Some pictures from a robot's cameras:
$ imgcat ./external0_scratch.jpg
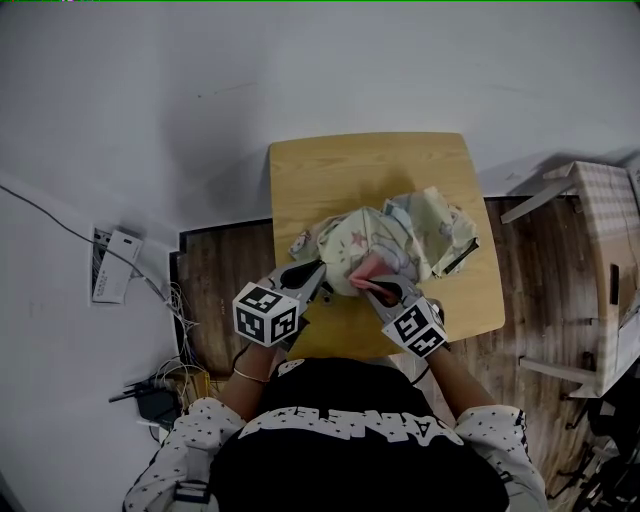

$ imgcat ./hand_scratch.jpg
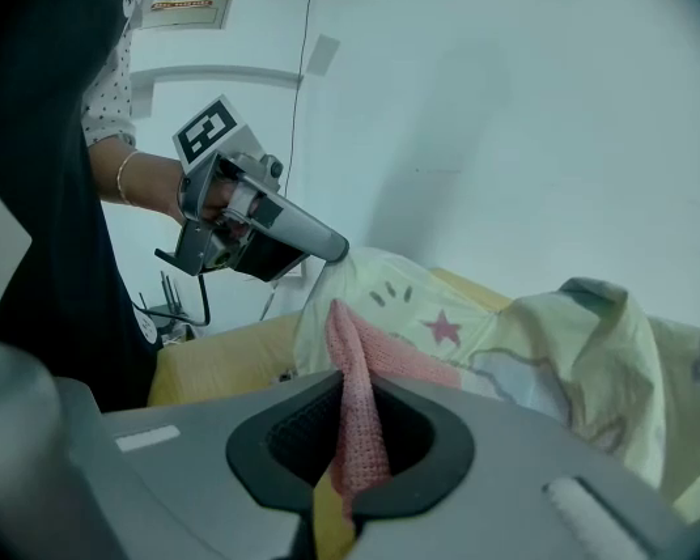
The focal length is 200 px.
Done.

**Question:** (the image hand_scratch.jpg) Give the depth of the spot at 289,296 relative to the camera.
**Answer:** 112.5 centimeters.

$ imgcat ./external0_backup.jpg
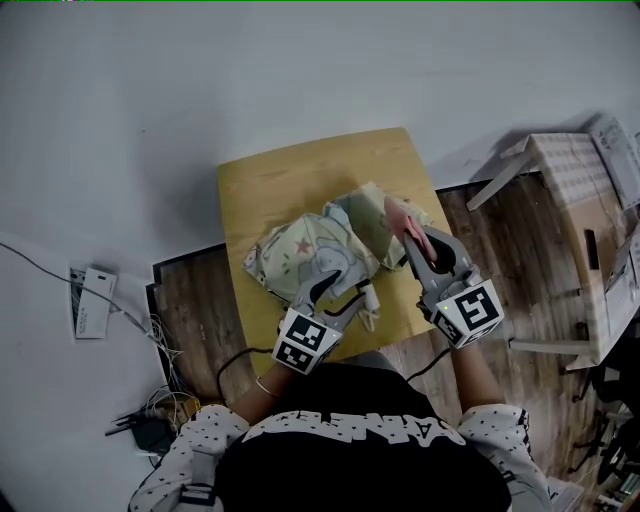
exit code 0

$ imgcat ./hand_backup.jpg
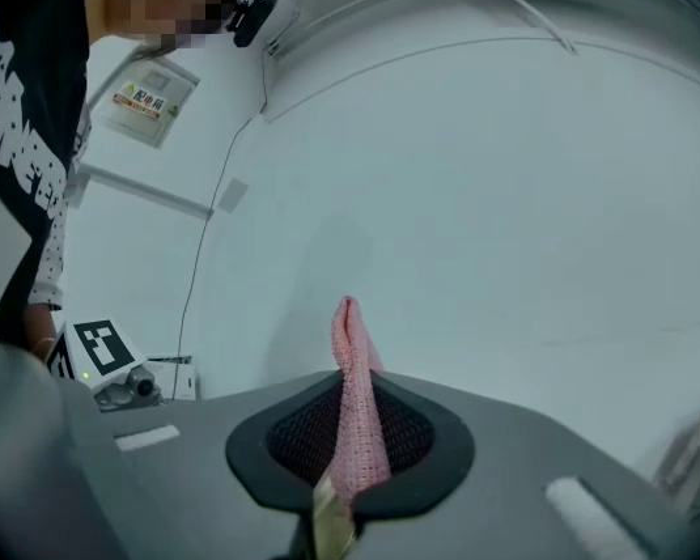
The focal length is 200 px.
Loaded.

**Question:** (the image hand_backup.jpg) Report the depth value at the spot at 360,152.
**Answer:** 62.6 centimeters.

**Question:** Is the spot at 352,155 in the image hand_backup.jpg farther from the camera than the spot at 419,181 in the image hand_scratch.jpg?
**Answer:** Yes.

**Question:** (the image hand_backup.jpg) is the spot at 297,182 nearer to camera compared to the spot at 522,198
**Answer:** No.

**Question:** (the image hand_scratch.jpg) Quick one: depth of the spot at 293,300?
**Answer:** 114.1 centimeters.

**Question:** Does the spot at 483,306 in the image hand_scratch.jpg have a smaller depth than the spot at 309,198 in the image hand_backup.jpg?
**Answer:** Yes.

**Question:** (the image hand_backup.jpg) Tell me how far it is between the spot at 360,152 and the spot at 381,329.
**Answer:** 59.9 centimeters.

